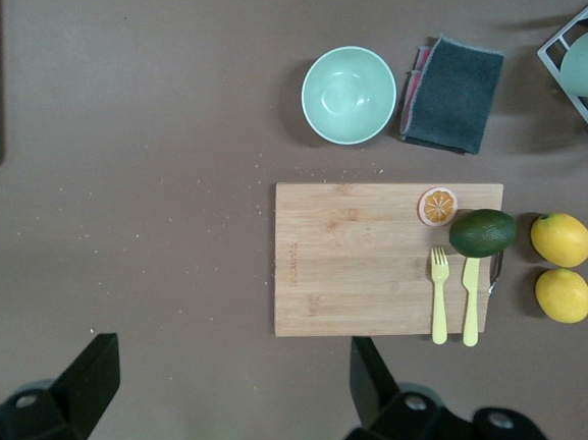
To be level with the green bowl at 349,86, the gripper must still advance 38.4 cm.
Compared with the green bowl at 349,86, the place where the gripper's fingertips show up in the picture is lower.
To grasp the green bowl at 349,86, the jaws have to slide right.
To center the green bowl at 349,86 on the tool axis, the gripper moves 12.7 cm right and 17.2 cm up.
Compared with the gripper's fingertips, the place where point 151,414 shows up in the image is lower.
